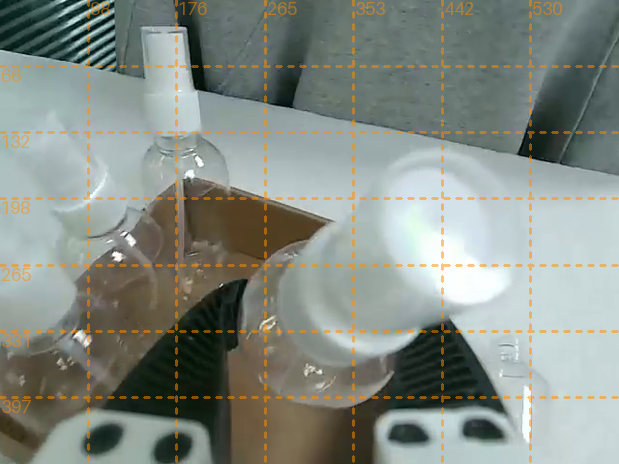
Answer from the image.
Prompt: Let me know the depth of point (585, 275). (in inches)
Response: 12.4 inches

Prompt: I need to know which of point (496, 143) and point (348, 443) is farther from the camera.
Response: point (496, 143)

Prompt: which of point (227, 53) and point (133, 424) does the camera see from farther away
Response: point (227, 53)

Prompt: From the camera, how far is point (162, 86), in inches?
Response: 7.5 inches

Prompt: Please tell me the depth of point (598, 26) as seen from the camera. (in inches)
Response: 12.9 inches

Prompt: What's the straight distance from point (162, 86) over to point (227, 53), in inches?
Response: 9.8 inches

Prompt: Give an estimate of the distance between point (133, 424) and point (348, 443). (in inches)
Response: 7.2 inches

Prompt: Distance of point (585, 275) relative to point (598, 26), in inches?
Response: 7.4 inches

